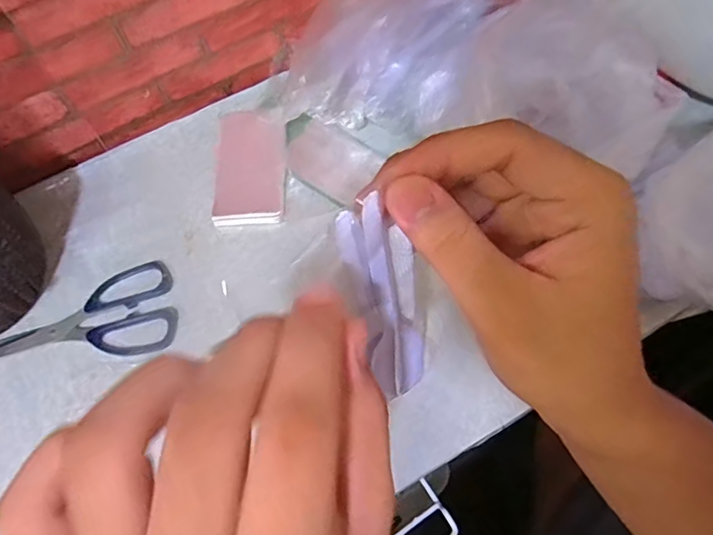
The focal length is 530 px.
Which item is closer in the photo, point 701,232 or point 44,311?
point 701,232

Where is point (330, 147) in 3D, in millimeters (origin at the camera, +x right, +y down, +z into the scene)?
(-26, -122, 539)

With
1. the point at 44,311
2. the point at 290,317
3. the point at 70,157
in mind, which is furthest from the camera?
the point at 70,157

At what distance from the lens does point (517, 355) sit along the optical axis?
0.185m

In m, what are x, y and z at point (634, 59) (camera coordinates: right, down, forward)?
(0.218, -0.163, 0.417)

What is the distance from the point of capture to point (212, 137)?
0.545m

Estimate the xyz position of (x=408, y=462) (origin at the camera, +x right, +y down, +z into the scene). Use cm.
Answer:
(4.0, 15.1, 41.2)

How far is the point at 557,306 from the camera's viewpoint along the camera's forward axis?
7.14 inches

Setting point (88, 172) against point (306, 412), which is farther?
point (88, 172)

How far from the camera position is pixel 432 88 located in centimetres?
47.8

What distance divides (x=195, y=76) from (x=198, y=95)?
1.04 inches

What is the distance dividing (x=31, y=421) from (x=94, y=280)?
128 millimetres

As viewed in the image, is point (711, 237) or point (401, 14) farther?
point (401, 14)

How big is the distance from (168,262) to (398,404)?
24.5 cm

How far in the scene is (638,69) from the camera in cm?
41.9

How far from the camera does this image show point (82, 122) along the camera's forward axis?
500 millimetres

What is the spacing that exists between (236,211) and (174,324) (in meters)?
0.122

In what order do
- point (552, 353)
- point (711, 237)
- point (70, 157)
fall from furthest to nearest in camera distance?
point (70, 157) → point (711, 237) → point (552, 353)

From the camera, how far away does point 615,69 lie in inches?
16.67

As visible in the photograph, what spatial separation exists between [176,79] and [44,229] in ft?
0.629

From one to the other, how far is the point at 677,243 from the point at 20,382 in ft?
1.801

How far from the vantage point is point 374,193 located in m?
0.175

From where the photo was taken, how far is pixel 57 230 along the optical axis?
0.500 metres
